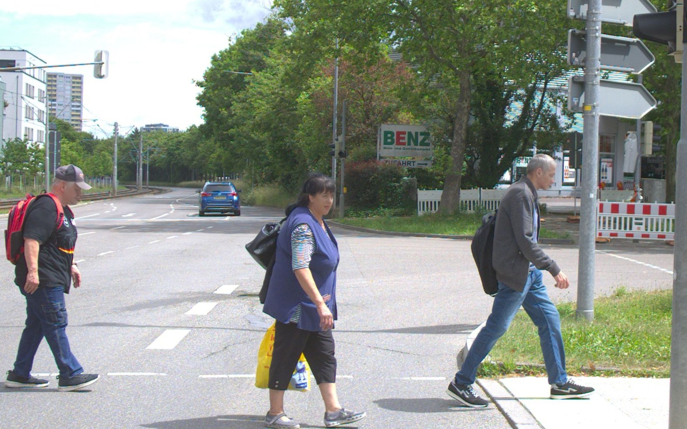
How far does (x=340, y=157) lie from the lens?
59.2 m

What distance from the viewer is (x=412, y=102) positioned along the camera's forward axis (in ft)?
173

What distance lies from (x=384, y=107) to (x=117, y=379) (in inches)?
1916

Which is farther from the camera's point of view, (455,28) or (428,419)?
(455,28)

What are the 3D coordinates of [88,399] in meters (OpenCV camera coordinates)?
(-1.78, 1.28, 9.93)

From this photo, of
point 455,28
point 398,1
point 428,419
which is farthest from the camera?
point 455,28

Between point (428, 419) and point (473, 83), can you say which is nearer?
point (428, 419)

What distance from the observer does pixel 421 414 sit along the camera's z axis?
959 centimetres

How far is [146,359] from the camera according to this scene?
1208cm

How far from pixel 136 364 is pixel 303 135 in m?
53.5

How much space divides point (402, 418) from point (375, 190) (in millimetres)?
44100

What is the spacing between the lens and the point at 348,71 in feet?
191

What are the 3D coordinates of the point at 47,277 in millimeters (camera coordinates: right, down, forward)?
(-2084, 439, 10032)

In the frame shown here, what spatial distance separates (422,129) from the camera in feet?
181

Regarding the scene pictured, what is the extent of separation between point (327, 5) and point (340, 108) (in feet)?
56.0

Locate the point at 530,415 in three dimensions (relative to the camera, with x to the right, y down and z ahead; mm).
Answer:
(1224, 1310, 9370)

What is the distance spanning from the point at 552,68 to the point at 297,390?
35391 millimetres

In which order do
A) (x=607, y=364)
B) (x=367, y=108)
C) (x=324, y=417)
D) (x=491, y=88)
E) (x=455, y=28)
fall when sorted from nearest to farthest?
1. (x=324, y=417)
2. (x=607, y=364)
3. (x=455, y=28)
4. (x=491, y=88)
5. (x=367, y=108)

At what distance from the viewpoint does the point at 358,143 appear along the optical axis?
5862 cm

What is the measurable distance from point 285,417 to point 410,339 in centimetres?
524

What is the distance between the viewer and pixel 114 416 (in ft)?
30.4

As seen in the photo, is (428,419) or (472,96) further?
(472,96)

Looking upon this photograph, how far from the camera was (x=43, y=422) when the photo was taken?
29.6 ft
